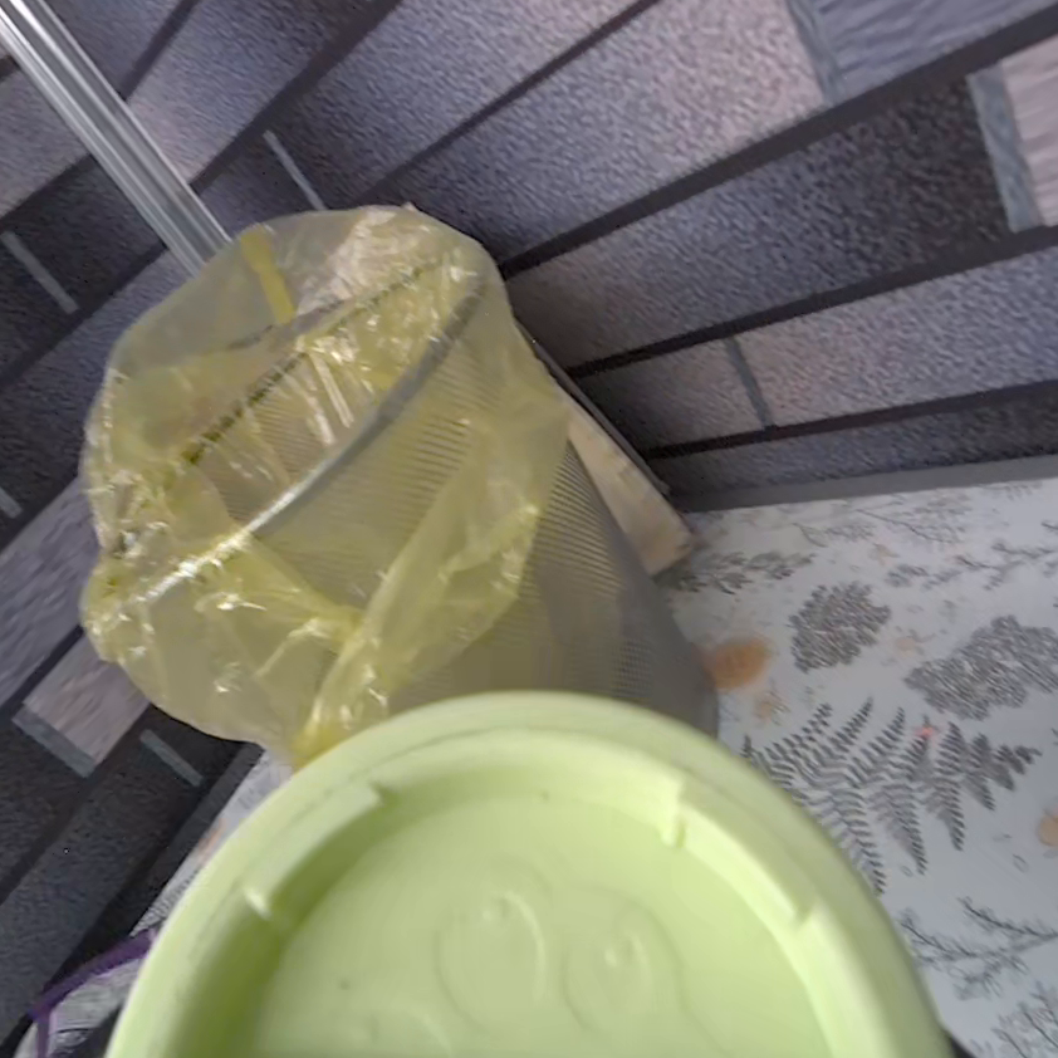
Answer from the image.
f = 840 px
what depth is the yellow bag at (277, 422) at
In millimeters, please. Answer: about 506 mm
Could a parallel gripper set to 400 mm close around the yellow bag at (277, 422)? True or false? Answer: true
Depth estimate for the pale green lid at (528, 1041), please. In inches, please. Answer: about 3.2 in
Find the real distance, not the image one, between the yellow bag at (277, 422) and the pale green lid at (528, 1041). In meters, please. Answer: about 0.463 m
